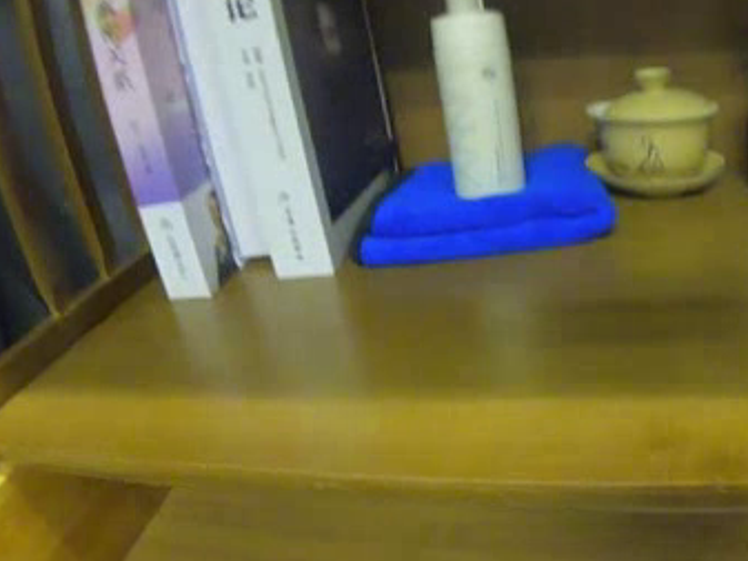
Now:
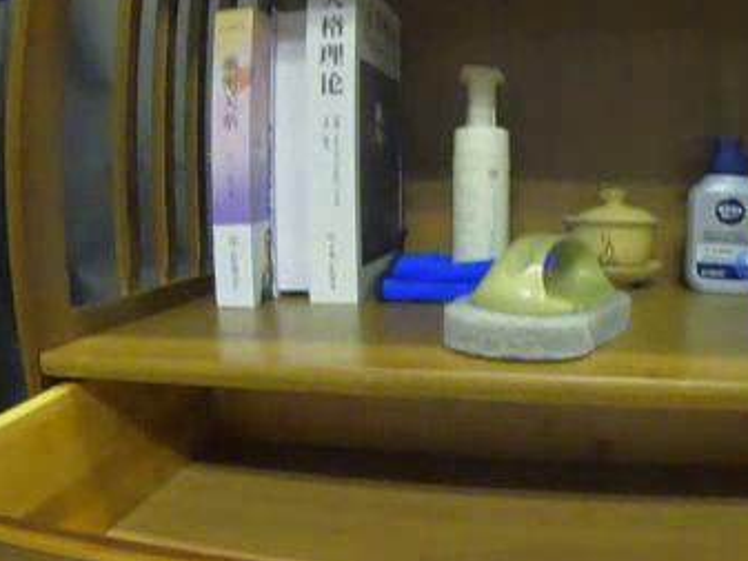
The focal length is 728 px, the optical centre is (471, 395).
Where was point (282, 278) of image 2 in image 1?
[243, 244]
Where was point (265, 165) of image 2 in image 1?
[186, 118]
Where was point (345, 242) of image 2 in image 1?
[303, 202]
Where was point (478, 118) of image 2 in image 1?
[459, 3]
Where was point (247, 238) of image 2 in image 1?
[181, 216]
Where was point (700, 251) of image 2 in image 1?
out of view
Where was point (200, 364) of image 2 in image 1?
[126, 449]
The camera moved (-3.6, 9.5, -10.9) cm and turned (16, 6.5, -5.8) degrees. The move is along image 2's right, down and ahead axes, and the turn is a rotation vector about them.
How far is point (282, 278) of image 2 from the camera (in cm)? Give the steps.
Same point in image 1: (243, 244)
Lens distortion: too large to triangulate
Depth ≈ 50.3 cm
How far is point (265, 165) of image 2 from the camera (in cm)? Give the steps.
Same point in image 1: (186, 118)
Lens distortion: too large to triangulate
Depth ≈ 46.4 cm
